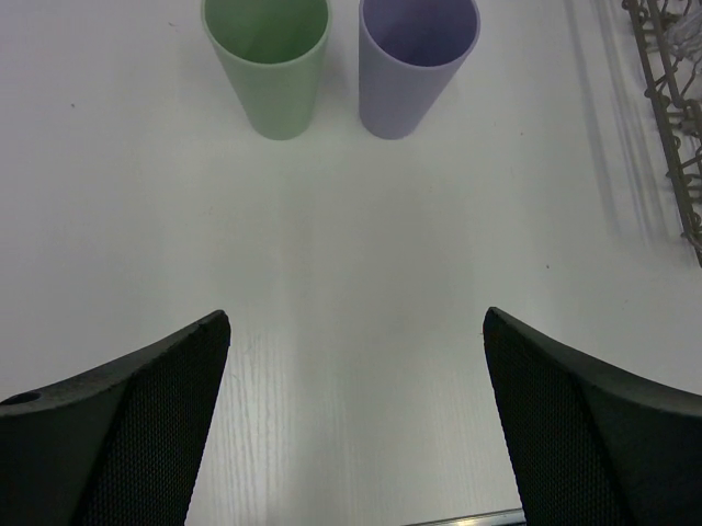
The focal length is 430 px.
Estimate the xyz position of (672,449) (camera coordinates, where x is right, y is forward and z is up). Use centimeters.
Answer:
(4.4, 5.9, -2.6)

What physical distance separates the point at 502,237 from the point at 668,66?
0.281 meters

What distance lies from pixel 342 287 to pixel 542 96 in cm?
29.0

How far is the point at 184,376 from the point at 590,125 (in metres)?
0.472

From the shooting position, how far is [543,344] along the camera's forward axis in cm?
10.7

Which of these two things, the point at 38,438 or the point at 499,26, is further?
the point at 499,26

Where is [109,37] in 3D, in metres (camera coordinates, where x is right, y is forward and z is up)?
(-0.239, 0.409, 0.219)

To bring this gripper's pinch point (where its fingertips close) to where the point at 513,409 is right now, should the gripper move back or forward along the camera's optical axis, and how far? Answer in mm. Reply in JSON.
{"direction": "back", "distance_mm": 30}

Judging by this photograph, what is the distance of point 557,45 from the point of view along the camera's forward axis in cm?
45.8

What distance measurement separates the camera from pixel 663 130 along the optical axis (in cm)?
44.5

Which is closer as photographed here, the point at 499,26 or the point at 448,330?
the point at 448,330

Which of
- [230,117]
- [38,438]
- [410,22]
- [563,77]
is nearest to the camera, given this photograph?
[38,438]

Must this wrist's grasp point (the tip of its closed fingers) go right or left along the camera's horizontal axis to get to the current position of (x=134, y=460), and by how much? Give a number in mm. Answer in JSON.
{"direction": "left", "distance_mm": 44}

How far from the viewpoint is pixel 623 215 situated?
426 millimetres

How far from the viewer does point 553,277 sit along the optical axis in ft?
1.330

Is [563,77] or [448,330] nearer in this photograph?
[448,330]

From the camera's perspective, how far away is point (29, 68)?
15.56 inches

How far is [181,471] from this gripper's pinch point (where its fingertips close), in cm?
6.8

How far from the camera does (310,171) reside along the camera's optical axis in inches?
15.85

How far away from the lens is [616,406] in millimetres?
71

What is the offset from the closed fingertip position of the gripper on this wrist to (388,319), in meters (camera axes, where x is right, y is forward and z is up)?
(0.030, 0.233, -0.030)

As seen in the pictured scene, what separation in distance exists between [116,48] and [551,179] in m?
0.441

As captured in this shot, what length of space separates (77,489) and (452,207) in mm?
377

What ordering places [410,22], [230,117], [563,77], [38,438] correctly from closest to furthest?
[38,438] < [410,22] < [230,117] < [563,77]

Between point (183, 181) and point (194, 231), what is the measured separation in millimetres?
49

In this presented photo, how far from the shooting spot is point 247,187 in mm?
393

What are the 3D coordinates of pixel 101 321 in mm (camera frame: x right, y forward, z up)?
(-215, 358, -48)
